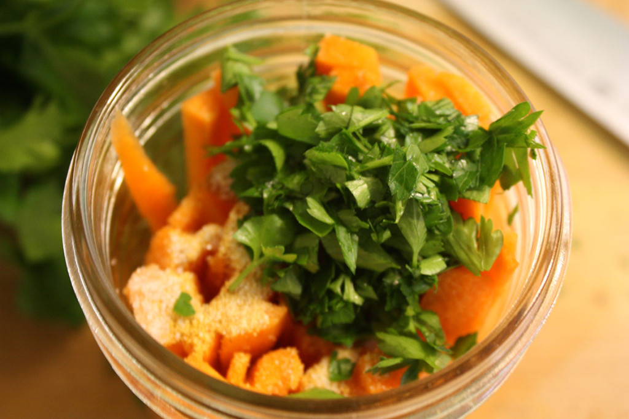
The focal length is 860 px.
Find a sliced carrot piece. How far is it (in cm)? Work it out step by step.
Location: (206, 129)
Opposite edges: (191, 189), (218, 72)
Size in the image = sqrt((218 - 191)**2 + (189 - 72)**2) = 120 px
Real size ~ 2.1 cm
Depth = focal length * real size / size in the image = 860 * 2.1 / 120 = 15.1 cm
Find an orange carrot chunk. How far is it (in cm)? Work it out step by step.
Location: (142, 176)
Opposite edges: (113, 116), (165, 222)
Size in the image = sqrt((165 - 113)**2 + (222 - 116)**2) = 118 px
Real size ~ 2.0 cm
Depth = focal length * real size / size in the image = 860 * 2.0 / 118 = 14.6 cm
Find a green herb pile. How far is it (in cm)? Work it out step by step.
Location: (366, 205)
Opposite edges: (223, 70), (472, 336)
Size in the image = sqrt((472 - 223)**2 + (336 - 70)**2) = 364 px
Real size ~ 5.5 cm
Depth = focal length * real size / size in the image = 860 * 5.5 / 364 = 13.0 cm
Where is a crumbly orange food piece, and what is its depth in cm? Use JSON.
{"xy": [277, 372], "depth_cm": 13.1}
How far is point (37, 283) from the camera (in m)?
0.185
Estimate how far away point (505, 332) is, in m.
0.120
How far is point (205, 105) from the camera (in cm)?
14.8
